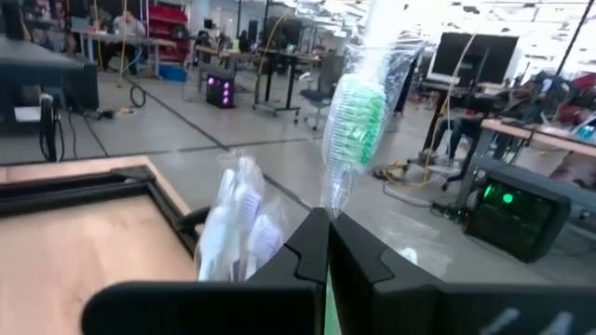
Report the depth value at the wrapped green-bristled toothbrush @ (352, 126). Report lengths in feet. 0.3 ft
Estimate how far from the lens the spot at pixel (241, 50) is. Report lengths in feet. 17.2 ft
What's the extra depth of the spot at pixel (103, 118) beyond the spot at pixel (572, 143) (feet)? 4.9 ft
